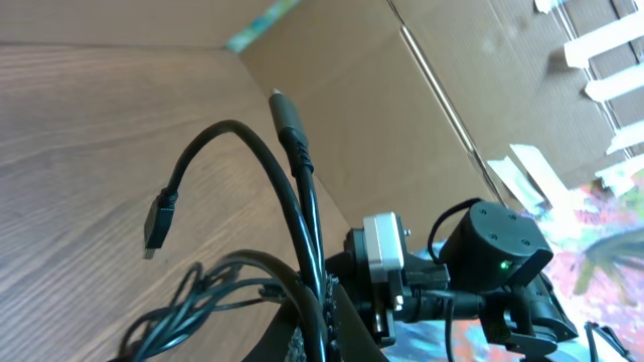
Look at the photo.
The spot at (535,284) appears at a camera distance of 31 centimeters.
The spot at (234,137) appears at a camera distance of 77 centimeters.
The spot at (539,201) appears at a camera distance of 90 centimeters.
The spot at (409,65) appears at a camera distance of 86 centimeters.
